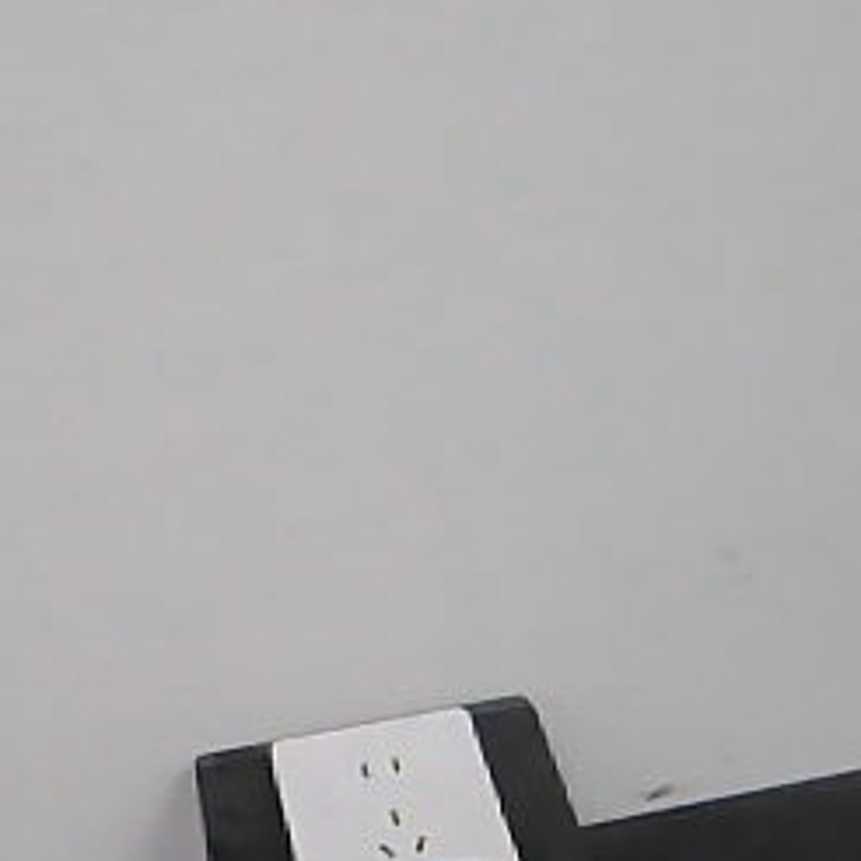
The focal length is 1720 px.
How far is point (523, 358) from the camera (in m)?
0.710
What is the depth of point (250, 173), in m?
0.663
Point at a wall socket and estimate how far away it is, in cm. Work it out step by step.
Position in the image: (393, 803)
Opposite edges: (290, 831), (495, 785)
Size in pixels = √((495 - 290)² + (831 - 785)²) = 210 px
Real size ≈ 8.5 cm
Distance from the camera = focal length × real size / size in pixels = 1720 × 8.5 / 210 = 69.6 cm
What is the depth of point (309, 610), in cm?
72.1
